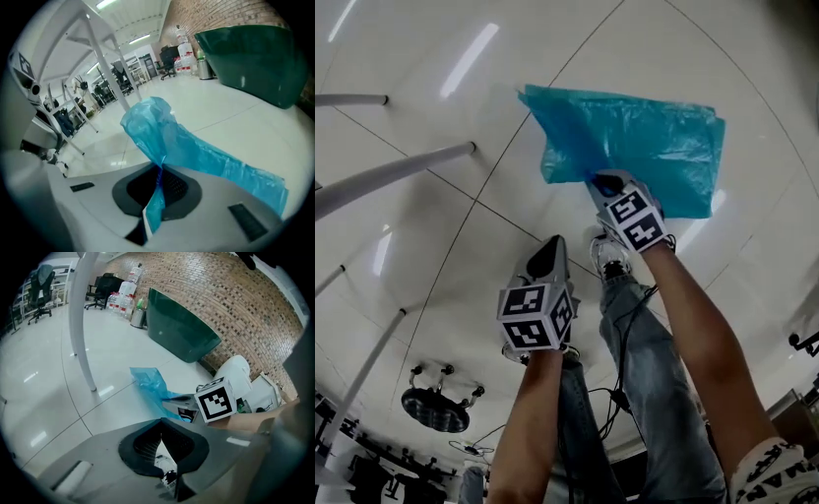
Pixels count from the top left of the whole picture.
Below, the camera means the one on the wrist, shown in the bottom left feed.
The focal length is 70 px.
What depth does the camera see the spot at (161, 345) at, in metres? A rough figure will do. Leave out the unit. 0.95
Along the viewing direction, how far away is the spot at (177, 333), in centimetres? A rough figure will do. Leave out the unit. 73
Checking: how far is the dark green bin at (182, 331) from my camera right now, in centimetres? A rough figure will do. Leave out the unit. 70
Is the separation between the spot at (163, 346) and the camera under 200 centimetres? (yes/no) yes
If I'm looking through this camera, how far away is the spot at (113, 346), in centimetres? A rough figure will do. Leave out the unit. 55
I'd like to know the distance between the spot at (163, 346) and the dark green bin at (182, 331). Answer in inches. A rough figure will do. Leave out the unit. 12
